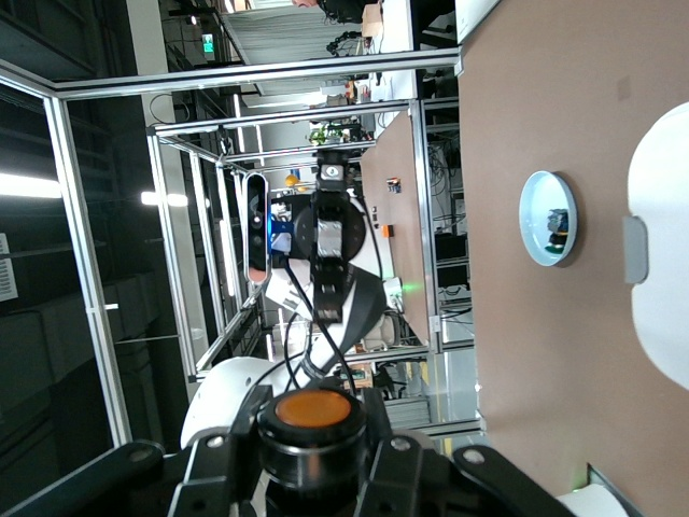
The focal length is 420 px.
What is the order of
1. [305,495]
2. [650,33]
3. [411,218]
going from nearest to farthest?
[305,495]
[650,33]
[411,218]

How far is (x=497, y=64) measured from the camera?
3.178ft

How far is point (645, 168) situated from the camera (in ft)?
1.165

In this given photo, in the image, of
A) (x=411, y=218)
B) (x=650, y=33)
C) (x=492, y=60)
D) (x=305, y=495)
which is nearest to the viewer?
(x=305, y=495)

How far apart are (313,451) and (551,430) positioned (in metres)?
0.948

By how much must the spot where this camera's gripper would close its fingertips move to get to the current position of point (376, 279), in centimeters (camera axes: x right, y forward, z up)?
(4.3, 30.0, 3.8)

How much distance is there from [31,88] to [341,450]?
1349mm

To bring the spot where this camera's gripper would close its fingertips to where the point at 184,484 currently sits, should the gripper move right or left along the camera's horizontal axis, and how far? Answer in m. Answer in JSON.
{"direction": "left", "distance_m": 0.027}

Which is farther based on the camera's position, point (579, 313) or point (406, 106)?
point (406, 106)

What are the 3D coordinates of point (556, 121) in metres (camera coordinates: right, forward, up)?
(0.381, 0.754, 0.254)

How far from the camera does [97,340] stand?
49.78 inches

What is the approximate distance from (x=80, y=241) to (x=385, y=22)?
2.056 metres

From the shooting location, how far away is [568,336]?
2.575 ft

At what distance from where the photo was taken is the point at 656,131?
0.339 metres

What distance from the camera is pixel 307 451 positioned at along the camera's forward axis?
0.114 meters

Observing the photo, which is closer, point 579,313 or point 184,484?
point 184,484

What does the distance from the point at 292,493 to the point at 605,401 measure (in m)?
0.748

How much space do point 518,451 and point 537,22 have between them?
1.001m

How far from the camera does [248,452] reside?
0.124 meters

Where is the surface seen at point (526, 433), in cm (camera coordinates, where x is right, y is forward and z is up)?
(44.1, 101.5, -42.5)

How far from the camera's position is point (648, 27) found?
0.529 meters

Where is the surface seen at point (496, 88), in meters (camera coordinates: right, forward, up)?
(0.357, 0.989, 0.409)

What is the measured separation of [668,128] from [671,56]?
26.3cm

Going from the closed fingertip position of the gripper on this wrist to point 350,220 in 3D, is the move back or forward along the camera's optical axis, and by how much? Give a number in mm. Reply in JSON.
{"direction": "forward", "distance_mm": 196}

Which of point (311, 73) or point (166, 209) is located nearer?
point (311, 73)

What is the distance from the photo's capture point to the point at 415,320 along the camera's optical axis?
235.6 centimetres

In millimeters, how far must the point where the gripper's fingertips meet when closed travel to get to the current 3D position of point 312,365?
313
